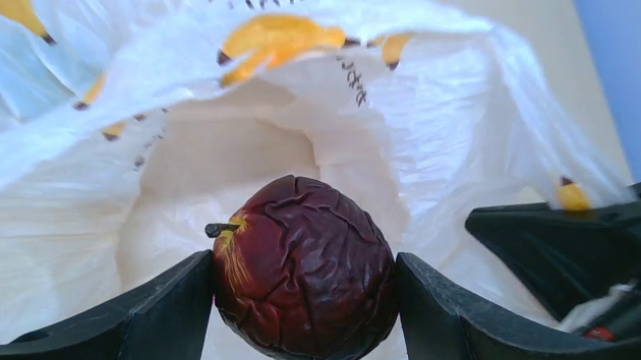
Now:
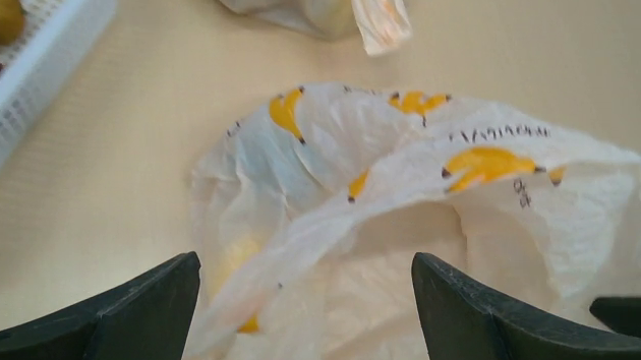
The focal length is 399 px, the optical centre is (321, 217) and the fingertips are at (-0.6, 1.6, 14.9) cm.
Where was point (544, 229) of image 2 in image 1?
[384, 129]
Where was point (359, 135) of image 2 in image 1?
[124, 24]
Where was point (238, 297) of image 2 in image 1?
out of view
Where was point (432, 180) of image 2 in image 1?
[203, 69]
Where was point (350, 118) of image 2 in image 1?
out of view
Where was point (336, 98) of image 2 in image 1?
out of view
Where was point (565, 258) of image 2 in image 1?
[411, 165]
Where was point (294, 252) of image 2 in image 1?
out of view
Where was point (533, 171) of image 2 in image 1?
[342, 44]
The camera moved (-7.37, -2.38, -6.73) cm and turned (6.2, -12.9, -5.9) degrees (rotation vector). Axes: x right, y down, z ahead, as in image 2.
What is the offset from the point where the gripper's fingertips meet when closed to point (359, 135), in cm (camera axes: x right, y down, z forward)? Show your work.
Match in image 1: (124, 24)
Lens distortion: small
Corrected for the turn = (124, 24) rotated by (-6.2, 12.9, 5.9) degrees = (248, 74)
Parallax in x = 248 - 359 = -111 px
Pixels from centre = 248 - 321 = -73 px
Depth = (focal length * move right - pixels from centre * move ahead) / parallax = (399 * (-7.37) - (-73) * (-6.73)) / (-111) = (-2940.63 - 491.29) / (-111) = -3431.92 / (-111) = 30.9 cm
Right of the camera = (x - centre x) * depth / focal length = (359 - 321) * 30.9 / 399 = 2.9 cm
Down from the camera = (y - centre y) * depth / focal length = (135 - 217) * 30.9 / 399 = -6.4 cm
From the fingertips = (right, down, depth) - fingertips = (2.9, -6.4, 30.9) - (-0.6, 1.6, 14.9) = (3.5, -8.0, 16.0) cm
Would the fingertips close on that exact spot? no
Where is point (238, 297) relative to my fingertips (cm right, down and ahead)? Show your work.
Match in image 1: out of view, so can't triangulate
Depth ≈ 22.4 cm
Right of the camera = (x - centre x) * depth / focal length = (238 - 321) * 22.4 / 399 = -4.7 cm
Down from the camera = (y - centre y) * depth / focal length = (297 - 217) * 22.4 / 399 = 4.5 cm
From the fingertips = (right, down, depth) - fingertips = (-4.7, 4.5, 22.4) - (-0.6, 1.6, 14.9) = (-4.1, 2.9, 7.5) cm
Would the fingertips close on that exact spot? no
